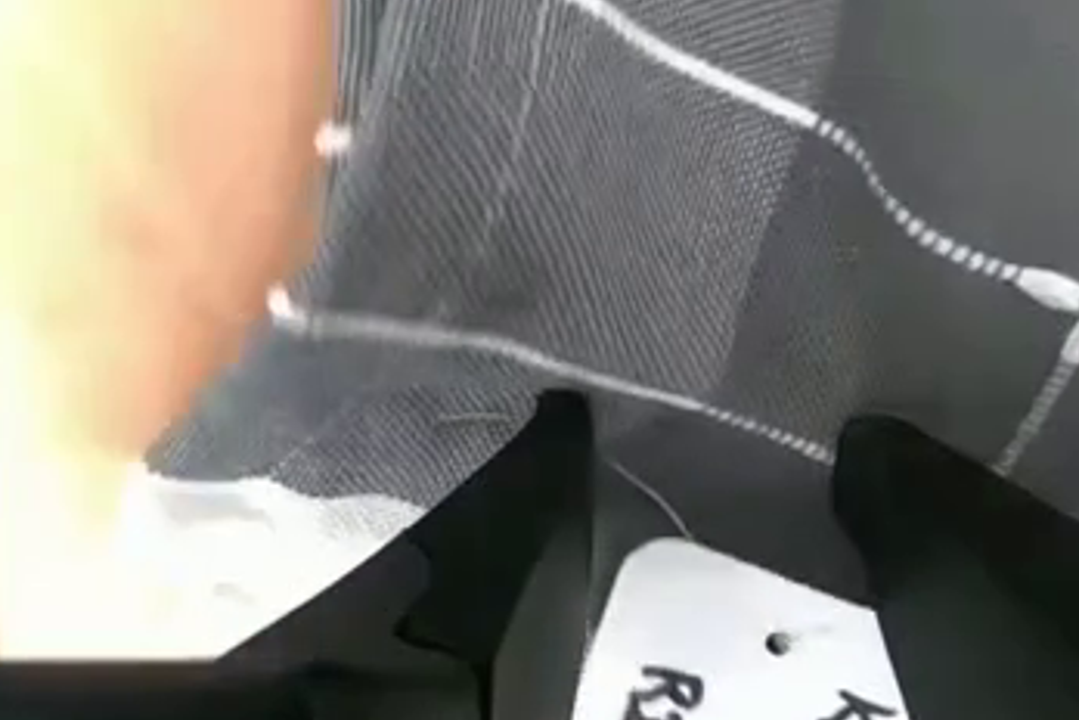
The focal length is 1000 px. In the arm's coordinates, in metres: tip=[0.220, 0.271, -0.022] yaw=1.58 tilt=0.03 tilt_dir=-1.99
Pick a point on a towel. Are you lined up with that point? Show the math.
Towel: at (668, 417)
Spot straight below the gripper: (736, 450)
Error right in the image ≈ -0.007 m
Error up in the image ≈ 0.006 m
Image right, in the arm's axes = (cos(yaw), sin(yaw)) = (cos(1.58), sin(1.58)) = (-0.009, 1.000)
Image up, in the arm's axes = (-sin(yaw), cos(yaw)) = (-1.000, -0.009)
Move = error right · image right + error up · image up = -0.007 · (-0.009, 1.000) + 0.006 · (-1.000, -0.009) = (-0.006, -0.007) m
Target = tip + move = (0.220, 0.271) + (-0.006, -0.007) = (0.214, 0.264) m
Length of the move = √((-0.006)² + (-0.007)²) = 0.009 m
Lined up (within 0.02 m)? 0.009 < 0.02, so yes
